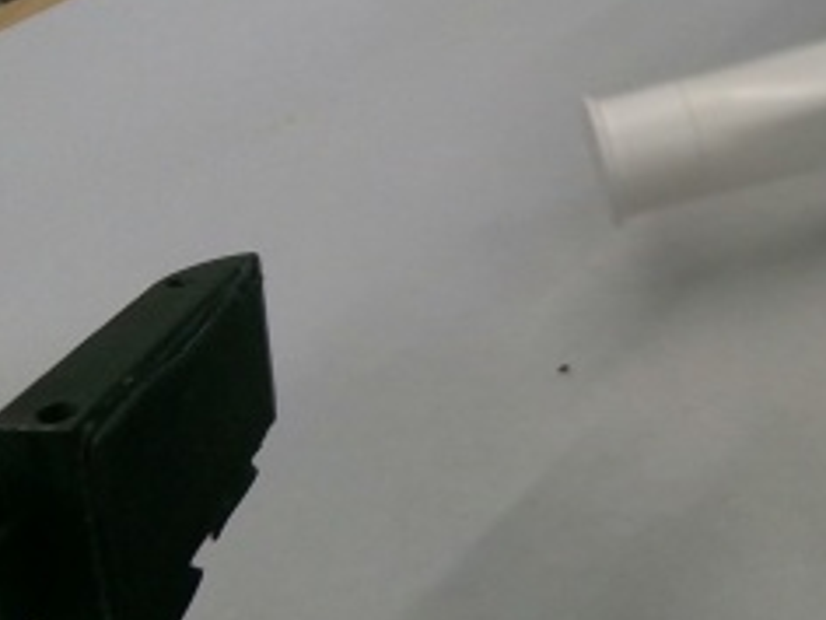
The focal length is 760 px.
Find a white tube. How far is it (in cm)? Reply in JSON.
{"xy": [785, 113], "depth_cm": 14.2}
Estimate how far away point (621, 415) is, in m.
0.152
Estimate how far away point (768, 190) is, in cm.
18.8
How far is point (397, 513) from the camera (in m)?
0.145
